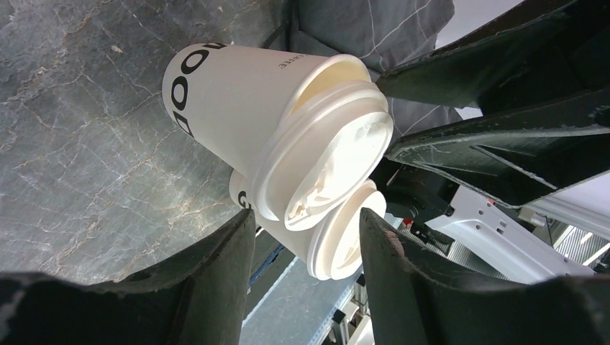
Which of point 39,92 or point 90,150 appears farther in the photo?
point 90,150

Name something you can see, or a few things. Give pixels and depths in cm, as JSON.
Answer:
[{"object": "crooked lid", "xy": [331, 169], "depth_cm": 14.5}]

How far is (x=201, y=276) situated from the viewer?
74 millimetres

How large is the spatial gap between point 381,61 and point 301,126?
0.202 m

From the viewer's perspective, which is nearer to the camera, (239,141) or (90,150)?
(239,141)

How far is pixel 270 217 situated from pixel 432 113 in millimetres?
342

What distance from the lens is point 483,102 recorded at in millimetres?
185

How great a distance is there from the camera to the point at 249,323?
41.7cm

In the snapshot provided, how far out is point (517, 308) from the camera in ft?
0.134

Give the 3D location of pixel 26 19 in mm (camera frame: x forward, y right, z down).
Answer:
(135, -123, -67)

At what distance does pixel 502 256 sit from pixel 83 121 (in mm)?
419

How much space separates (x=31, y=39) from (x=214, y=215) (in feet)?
0.581

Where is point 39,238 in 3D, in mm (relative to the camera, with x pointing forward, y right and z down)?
(173, -152, 37)

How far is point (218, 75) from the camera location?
16.3 centimetres

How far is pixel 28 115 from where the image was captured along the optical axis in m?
0.148

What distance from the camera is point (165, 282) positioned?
0.217ft

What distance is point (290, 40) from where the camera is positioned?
25.2cm

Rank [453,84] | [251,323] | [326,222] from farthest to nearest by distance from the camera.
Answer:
[251,323] → [326,222] → [453,84]
